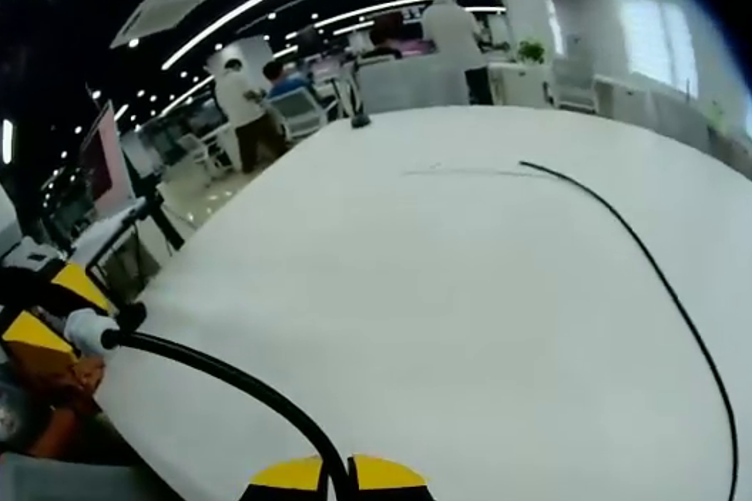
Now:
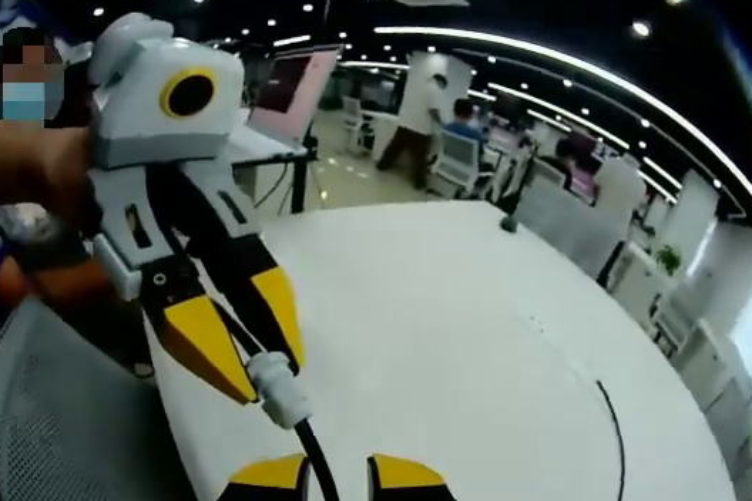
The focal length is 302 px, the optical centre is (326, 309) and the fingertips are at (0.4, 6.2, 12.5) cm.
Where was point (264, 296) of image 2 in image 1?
[64, 285]
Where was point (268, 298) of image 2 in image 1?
[67, 284]
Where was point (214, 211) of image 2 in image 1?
[24, 268]
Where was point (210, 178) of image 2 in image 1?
[21, 255]
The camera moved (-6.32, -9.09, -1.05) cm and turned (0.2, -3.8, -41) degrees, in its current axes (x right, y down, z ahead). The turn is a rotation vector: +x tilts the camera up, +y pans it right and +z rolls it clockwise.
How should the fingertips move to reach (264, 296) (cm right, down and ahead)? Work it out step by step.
Same point in image 1: (64, 285)
Lens distortion: too large to triangulate
Depth by eye ≈ 13.9 cm
Right of the camera = (x − centre x) × depth / focal length = (264 − 326) × 13.9 / 302 = -2.9 cm
Down from the camera = (y − centre y) × depth / focal length = (296 − 309) × 13.9 / 302 = -0.6 cm
Offset = (right, down, depth) − fingertips = (-2.9, -0.6, 13.9) − (0.4, 6.2, 12.5) = (-3.3, -6.8, 1.4) cm
Would closing now pinch that exact spot? no
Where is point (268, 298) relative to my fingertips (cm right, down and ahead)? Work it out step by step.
Same point in image 1: (67, 284)
Lens distortion: too large to triangulate
Depth by eye ≈ 14.0 cm
Right of the camera = (x − centre x) × depth / focal length = (268 − 326) × 14.0 / 302 = -2.7 cm
Down from the camera = (y − centre y) × depth / focal length = (298 − 309) × 14.0 / 302 = -0.5 cm
Offset = (right, down, depth) − fingertips = (-2.7, -0.5, 14.0) − (0.4, 6.2, 12.5) = (-3.1, -6.7, 1.5) cm
Would closing now pinch that exact spot? no
